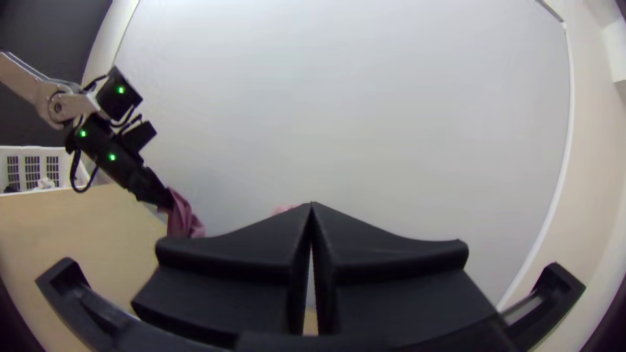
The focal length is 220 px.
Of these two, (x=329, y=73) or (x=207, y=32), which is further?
(x=207, y=32)

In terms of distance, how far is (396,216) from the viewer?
514mm

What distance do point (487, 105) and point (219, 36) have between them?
807 millimetres

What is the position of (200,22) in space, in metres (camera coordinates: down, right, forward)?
(-0.447, -0.397, 0.621)

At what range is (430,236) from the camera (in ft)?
1.622

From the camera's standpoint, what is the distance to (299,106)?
55.7 cm

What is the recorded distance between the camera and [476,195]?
46.2cm

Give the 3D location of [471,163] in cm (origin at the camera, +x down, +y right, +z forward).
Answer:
(3.5, 39.8, 46.4)

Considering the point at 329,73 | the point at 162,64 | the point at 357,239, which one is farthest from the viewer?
the point at 162,64

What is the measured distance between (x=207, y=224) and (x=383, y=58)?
0.704 m

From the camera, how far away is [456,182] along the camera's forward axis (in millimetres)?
476

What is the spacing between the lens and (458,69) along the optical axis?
0.459m

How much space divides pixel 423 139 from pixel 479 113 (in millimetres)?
179

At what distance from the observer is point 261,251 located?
43mm

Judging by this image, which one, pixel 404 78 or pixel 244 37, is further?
pixel 244 37

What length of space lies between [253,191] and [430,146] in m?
0.472

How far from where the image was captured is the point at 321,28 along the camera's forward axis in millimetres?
535

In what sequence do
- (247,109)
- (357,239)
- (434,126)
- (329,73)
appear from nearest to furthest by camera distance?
(357,239)
(434,126)
(329,73)
(247,109)

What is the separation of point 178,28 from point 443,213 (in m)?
1.056

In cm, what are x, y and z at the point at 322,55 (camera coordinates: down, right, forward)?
(-24.0, 2.3, 53.8)

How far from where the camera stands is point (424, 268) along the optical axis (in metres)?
0.037

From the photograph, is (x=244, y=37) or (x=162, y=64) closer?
(x=244, y=37)

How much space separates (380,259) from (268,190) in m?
0.570
